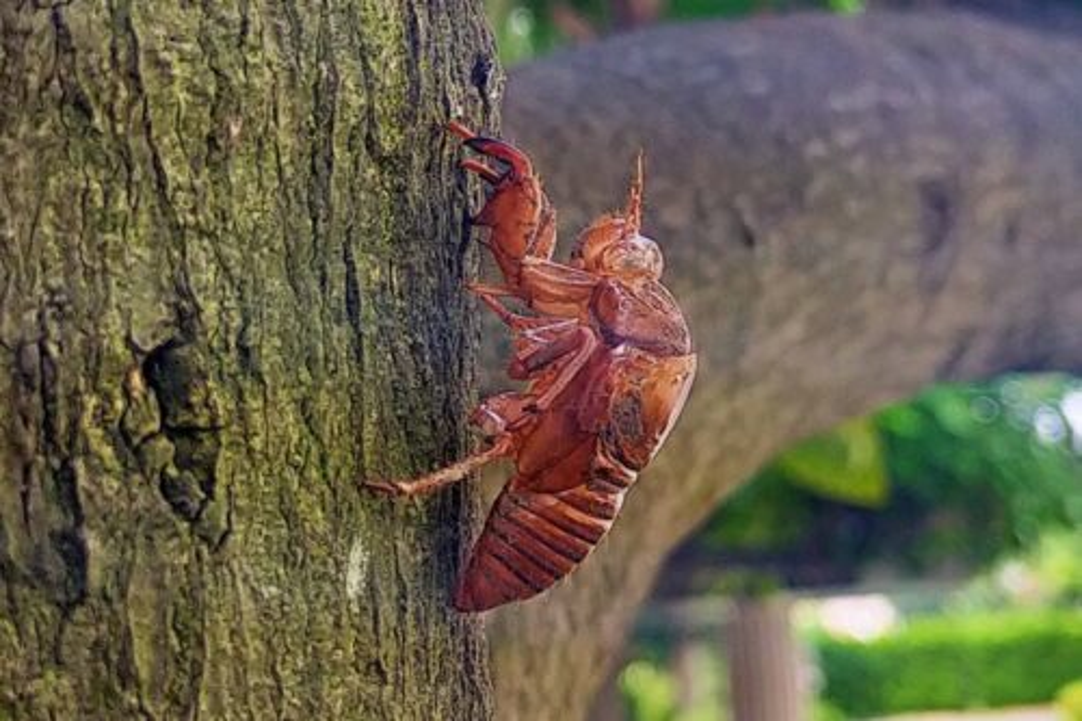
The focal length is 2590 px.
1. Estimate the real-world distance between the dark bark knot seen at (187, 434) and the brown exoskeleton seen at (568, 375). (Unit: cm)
I get 3.9 cm.
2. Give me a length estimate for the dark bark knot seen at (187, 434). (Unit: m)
It comes to about 0.014 m.
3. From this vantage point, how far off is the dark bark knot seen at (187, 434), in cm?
About 18.2 cm from the camera.
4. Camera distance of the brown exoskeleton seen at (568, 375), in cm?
I'd estimate 21.1 cm.
